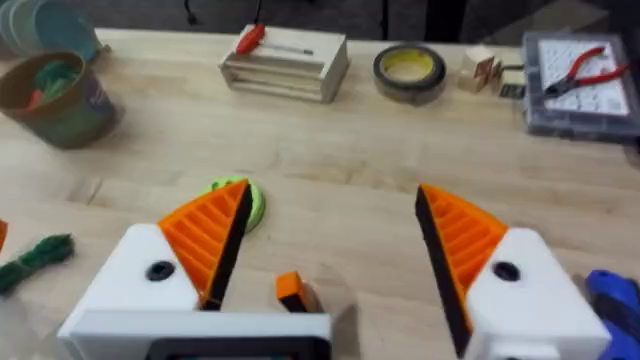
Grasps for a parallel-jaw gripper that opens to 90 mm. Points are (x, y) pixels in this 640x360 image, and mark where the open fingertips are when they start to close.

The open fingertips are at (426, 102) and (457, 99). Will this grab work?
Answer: No

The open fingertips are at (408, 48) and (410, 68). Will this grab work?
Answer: Yes

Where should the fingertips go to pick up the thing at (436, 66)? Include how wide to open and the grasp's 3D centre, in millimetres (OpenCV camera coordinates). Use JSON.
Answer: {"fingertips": [[420, 73], [449, 71]], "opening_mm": 46, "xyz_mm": [176, -162, 582]}

